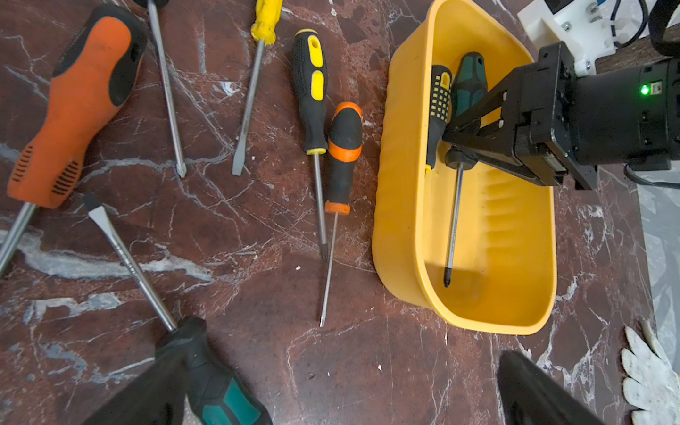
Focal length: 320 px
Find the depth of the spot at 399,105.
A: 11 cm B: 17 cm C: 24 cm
C: 24 cm
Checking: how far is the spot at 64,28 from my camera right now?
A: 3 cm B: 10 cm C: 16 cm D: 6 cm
C: 16 cm
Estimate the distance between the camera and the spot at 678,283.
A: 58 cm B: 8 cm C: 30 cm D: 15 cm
A: 58 cm
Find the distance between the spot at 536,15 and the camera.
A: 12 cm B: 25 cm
B: 25 cm
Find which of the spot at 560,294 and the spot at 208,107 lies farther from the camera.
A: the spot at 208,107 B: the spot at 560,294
B: the spot at 560,294
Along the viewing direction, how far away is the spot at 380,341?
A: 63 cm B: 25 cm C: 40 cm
B: 25 cm
